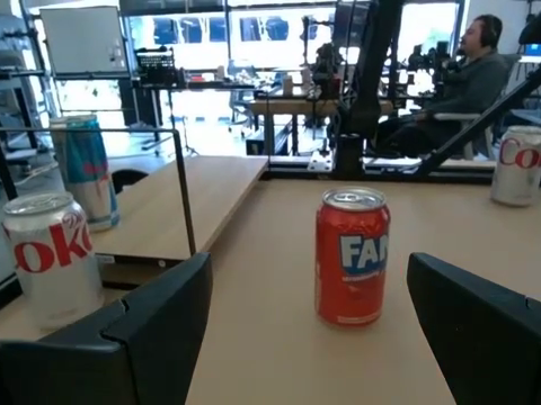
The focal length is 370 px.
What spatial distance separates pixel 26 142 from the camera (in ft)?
14.305

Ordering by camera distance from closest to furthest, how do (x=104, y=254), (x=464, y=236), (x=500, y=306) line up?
(x=500, y=306)
(x=104, y=254)
(x=464, y=236)

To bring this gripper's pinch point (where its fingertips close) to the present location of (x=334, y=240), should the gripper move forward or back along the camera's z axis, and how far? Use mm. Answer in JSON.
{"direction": "forward", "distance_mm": 197}

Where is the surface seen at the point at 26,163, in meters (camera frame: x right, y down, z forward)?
(-2.467, -0.393, 3.702)

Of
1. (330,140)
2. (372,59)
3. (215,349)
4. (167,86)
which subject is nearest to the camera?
(215,349)

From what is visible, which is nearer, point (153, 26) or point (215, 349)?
point (215, 349)

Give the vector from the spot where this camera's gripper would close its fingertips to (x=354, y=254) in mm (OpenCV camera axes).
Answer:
(58, 24, 195)

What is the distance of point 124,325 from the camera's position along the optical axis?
0.210 feet

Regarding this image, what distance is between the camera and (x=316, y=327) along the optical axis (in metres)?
0.343

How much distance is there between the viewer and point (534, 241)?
0.478 meters

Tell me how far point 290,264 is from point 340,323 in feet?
0.415

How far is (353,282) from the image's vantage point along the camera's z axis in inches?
12.42

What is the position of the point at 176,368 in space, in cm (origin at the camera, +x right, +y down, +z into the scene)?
(-2.0, 3.6, 7.9)

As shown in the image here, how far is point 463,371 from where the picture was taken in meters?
0.079

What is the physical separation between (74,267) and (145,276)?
0.093 m

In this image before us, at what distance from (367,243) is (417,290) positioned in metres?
0.204

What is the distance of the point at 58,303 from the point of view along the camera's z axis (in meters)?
0.337

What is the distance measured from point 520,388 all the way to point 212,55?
13.939 feet

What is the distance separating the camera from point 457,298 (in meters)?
0.081

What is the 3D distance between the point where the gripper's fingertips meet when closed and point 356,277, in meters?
0.218

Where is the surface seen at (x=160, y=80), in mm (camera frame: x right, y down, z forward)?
(-1113, -1239, 3717)

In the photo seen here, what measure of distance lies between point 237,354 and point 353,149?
1.662 ft

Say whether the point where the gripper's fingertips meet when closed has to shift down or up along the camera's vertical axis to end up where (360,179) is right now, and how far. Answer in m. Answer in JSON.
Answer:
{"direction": "up", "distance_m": 0.066}

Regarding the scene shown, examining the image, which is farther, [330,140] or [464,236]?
[330,140]

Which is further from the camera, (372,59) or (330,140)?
(330,140)

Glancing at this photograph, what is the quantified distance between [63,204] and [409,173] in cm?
59.8

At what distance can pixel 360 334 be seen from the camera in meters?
0.333
